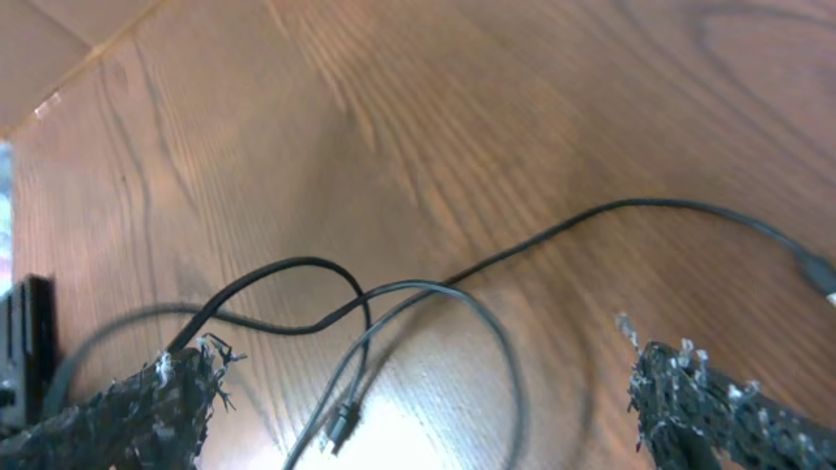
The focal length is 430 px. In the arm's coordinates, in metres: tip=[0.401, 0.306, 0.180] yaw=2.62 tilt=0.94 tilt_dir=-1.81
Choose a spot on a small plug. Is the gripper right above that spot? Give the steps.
Small plug: pixel (344, 422)
Spot straight below the gripper: (529, 423)
Error right in the image ≈ -0.122 m
Error up in the image ≈ 0.002 m
Image right, in the arm's axes = (cos(yaw), sin(yaw)) = (cos(2.62), sin(2.62)) = (-0.867, 0.498)
Image up, in the arm's axes = (-sin(yaw), cos(yaw)) = (-0.498, -0.867)
Move = error right × image right + error up × image up = -0.122 × (-0.867, 0.498) + 0.002 × (-0.498, -0.867) = (0.105, -0.062) m
New position = tip + move = (0.401, 0.306) + (0.105, -0.062) = (0.506, 0.244) m
Distance to move = √(0.105² + (-0.062)²) = 0.122 m
Lined up (within 0.02 m)? 0.122 ≥ 0.02, so no
